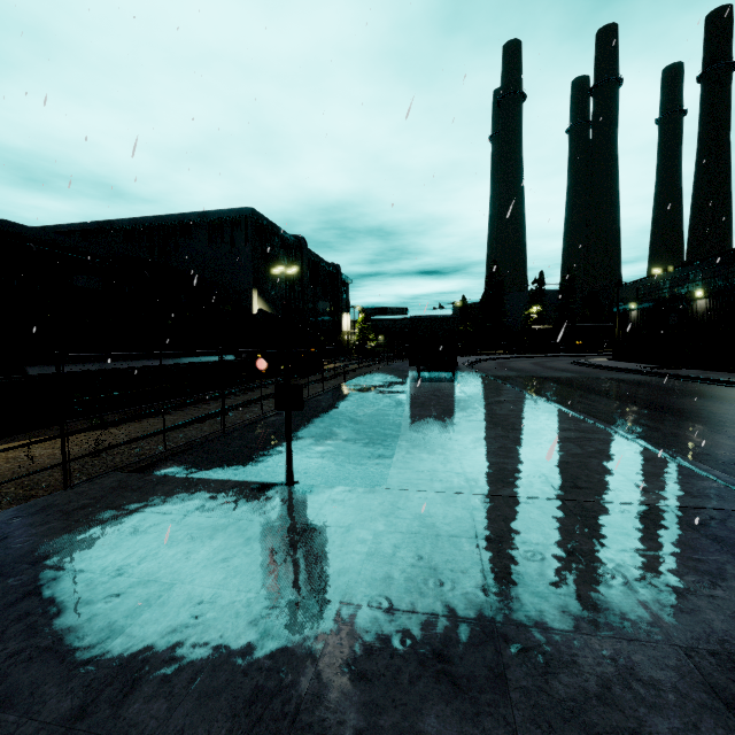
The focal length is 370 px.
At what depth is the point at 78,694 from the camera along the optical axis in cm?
232

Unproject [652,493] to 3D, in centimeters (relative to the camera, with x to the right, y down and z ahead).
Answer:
(406, 179, 523)

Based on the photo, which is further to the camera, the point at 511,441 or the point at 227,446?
the point at 227,446

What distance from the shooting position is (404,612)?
2.99 metres

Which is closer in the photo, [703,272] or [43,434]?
[43,434]

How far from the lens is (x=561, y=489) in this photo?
17.7ft

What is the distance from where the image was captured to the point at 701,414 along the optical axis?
12.1 metres

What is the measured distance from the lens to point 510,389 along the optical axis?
16781 mm

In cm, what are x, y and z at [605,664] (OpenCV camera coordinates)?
(161, 201, 248)

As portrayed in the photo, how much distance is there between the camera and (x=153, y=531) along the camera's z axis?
4371 mm

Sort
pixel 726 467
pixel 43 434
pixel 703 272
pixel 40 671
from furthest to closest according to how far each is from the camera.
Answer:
1. pixel 703 272
2. pixel 43 434
3. pixel 726 467
4. pixel 40 671

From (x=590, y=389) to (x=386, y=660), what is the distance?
63.5 ft

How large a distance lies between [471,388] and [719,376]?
53.9 feet

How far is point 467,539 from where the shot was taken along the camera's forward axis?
13.4ft

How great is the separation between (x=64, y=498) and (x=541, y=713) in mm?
6285

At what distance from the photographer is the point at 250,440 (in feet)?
29.9

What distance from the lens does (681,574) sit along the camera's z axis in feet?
11.2

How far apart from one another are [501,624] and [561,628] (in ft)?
1.44

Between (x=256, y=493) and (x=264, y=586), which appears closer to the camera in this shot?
(x=264, y=586)

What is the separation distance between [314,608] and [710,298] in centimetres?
3394

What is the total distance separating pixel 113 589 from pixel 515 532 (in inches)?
161

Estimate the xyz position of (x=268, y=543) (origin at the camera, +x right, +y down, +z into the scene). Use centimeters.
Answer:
(-110, 194, 405)

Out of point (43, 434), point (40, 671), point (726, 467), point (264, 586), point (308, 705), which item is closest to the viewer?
point (308, 705)
